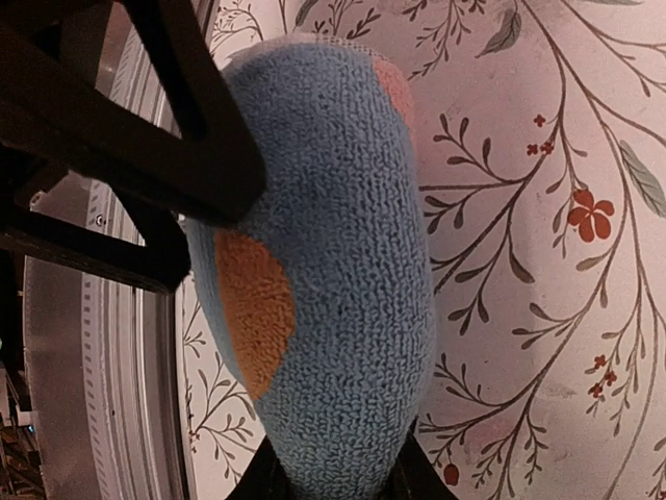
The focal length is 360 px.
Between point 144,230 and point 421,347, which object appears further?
point 144,230

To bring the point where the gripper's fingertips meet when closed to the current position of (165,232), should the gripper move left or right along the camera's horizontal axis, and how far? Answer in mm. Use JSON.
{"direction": "left", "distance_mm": 52}

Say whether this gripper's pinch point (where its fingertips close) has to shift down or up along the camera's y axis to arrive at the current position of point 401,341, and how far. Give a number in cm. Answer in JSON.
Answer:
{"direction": "up", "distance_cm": 3.4}

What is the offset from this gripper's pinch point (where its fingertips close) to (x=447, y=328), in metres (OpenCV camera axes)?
(0.034, -0.027, 0.012)

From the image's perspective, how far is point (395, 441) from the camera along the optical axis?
0.207 feet

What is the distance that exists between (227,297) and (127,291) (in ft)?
0.60

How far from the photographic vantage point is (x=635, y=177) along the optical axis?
0.08m

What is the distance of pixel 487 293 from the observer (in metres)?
0.10

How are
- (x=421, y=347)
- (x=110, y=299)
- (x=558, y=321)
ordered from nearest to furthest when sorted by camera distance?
(x=421, y=347) < (x=558, y=321) < (x=110, y=299)

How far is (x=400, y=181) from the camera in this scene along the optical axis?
0.07 meters

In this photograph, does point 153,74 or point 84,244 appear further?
point 153,74

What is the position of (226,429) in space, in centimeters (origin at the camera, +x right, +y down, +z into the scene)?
(-5.2, 8.8, 15.1)

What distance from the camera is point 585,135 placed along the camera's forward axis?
3.43 inches

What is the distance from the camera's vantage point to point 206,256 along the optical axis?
8.2 centimetres

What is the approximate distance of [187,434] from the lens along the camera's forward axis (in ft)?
0.55

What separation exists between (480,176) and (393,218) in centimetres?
5.2

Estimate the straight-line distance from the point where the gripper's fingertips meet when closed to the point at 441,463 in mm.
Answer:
39

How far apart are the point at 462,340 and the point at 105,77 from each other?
1.465 feet

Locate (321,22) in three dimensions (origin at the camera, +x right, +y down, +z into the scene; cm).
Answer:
(-0.7, -11.0, 15.0)

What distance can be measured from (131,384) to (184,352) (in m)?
0.08

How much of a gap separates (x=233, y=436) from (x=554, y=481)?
13.6cm

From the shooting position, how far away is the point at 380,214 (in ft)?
0.23

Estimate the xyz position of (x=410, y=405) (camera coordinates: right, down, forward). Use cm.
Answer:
(1.5, 3.1, 6.5)

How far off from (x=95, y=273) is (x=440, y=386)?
110mm

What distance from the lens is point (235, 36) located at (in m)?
0.19

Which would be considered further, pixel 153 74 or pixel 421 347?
pixel 153 74

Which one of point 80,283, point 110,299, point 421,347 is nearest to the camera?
point 421,347
